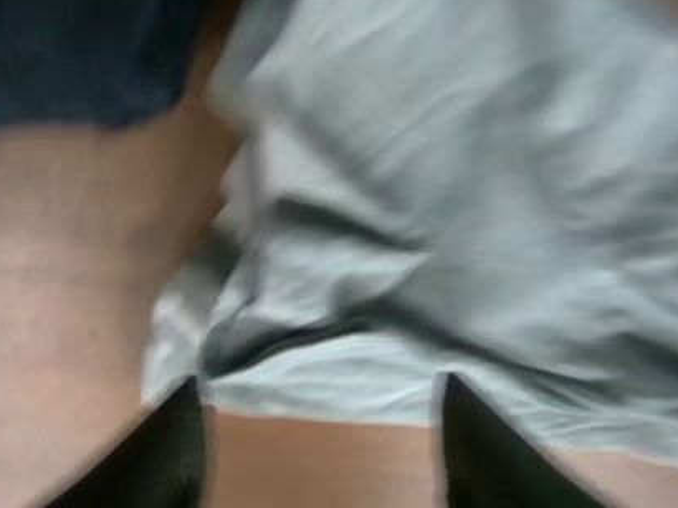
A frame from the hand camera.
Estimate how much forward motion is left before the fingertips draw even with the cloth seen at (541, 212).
About 115 millimetres.

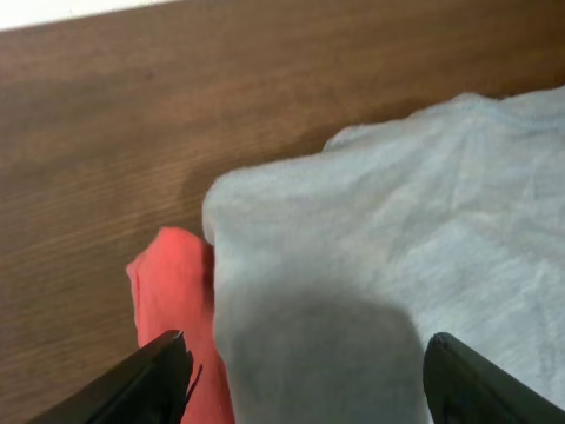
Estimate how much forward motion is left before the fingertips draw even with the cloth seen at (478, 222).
About 42 millimetres.

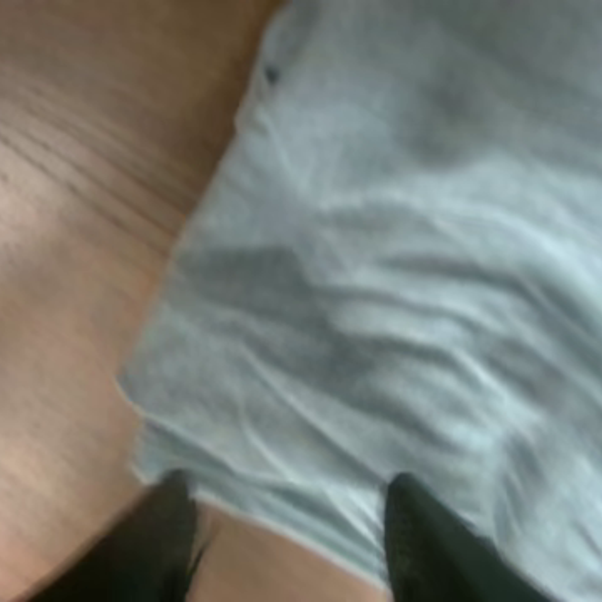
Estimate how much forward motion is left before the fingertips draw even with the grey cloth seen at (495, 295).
About 86 millimetres.

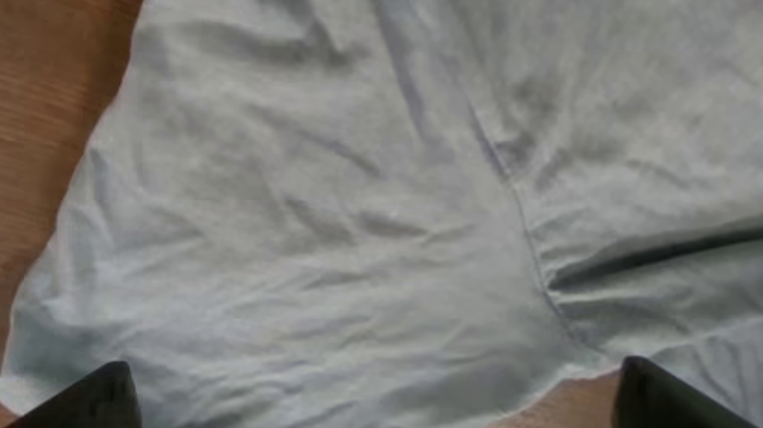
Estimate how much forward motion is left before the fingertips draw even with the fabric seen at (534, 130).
About 104 millimetres.

